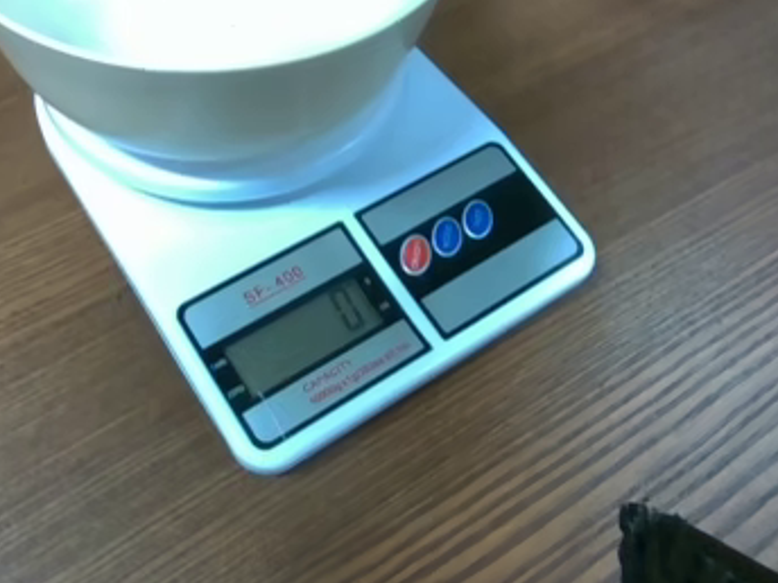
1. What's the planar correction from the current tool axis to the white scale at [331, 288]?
Right 1.4 cm, then down 3.9 cm
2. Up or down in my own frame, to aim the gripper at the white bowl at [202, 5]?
Up
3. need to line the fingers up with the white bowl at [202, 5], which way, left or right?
Left
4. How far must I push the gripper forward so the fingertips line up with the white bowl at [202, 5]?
Approx. 23.7 cm
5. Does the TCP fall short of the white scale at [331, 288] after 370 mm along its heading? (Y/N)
N
